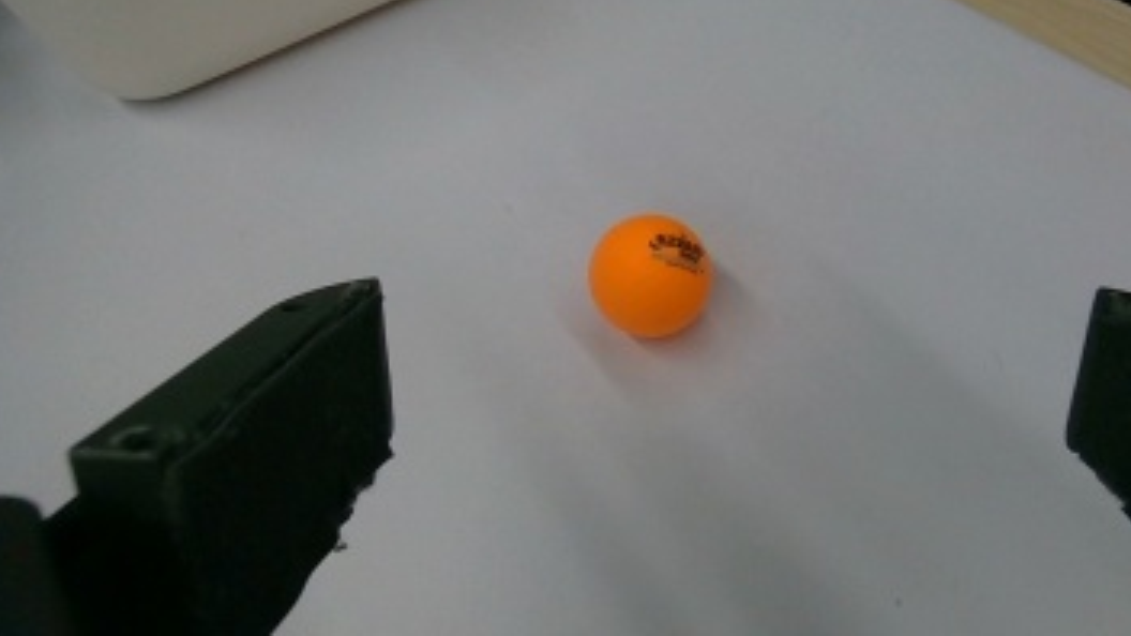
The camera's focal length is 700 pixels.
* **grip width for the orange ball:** 3.8 centimetres
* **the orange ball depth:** 21.1 centimetres
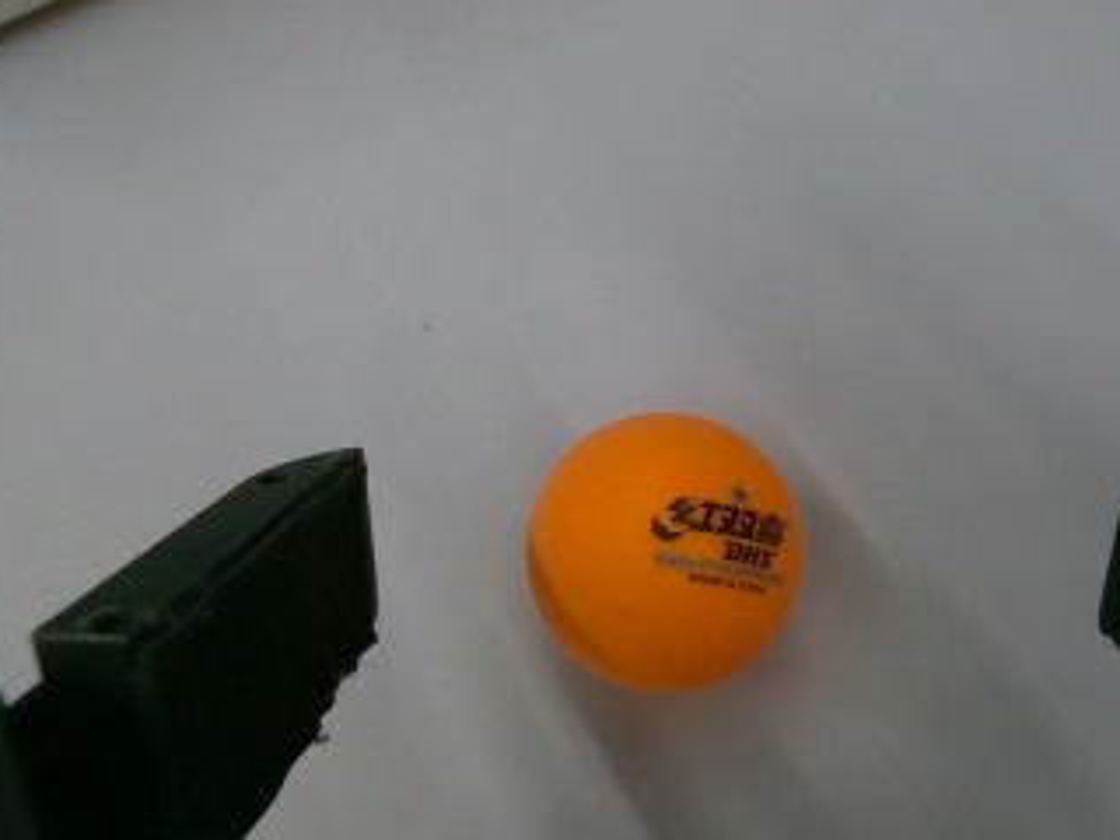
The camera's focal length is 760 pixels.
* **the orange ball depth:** 9.6 centimetres
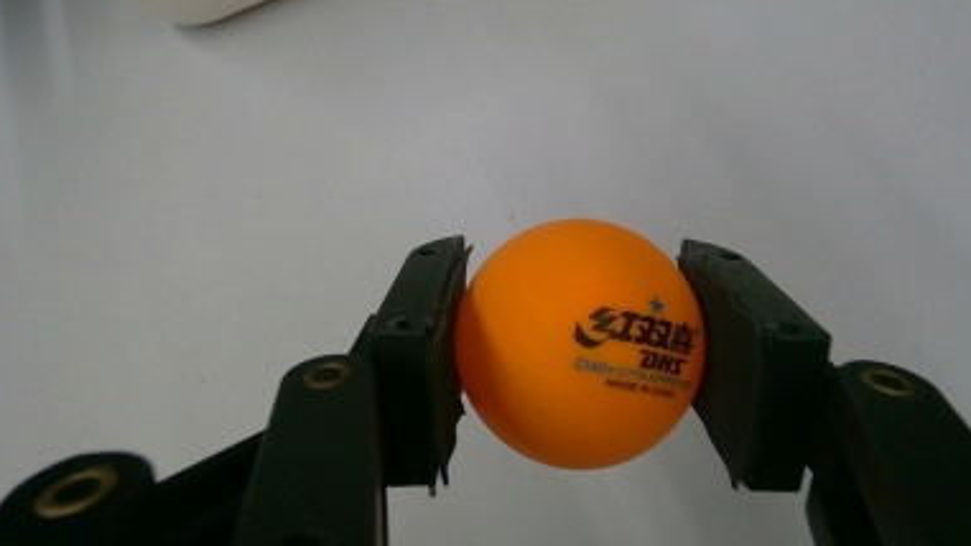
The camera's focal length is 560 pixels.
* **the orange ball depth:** 6.3 centimetres
